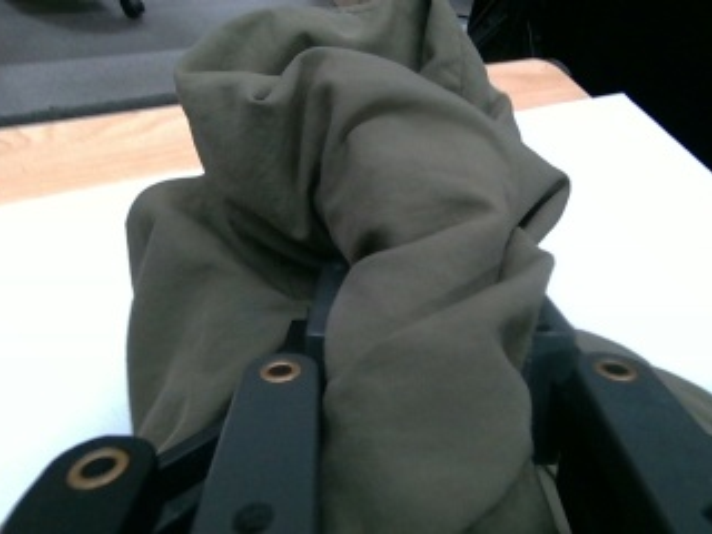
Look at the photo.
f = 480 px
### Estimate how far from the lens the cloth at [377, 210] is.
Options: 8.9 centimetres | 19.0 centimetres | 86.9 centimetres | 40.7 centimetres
8.9 centimetres

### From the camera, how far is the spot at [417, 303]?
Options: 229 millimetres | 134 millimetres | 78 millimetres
78 millimetres

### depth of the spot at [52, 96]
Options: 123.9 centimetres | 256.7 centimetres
123.9 centimetres

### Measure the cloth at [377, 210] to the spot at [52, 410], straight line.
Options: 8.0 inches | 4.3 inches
8.0 inches

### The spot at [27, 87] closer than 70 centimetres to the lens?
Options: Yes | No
No

